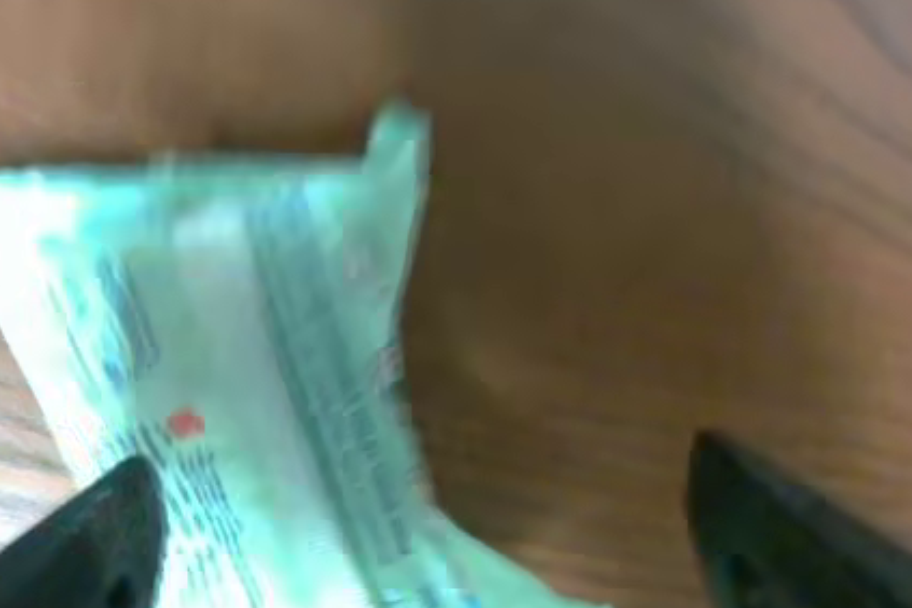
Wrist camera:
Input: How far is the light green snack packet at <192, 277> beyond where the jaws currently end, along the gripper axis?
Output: 39mm from the fingertips.
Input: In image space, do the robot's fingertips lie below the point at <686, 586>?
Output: No.
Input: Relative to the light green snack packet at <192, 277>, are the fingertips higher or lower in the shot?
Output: In the shot, the fingertips appear lower than the light green snack packet at <192, 277>.
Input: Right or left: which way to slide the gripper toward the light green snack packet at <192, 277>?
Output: Going by the photo, left.
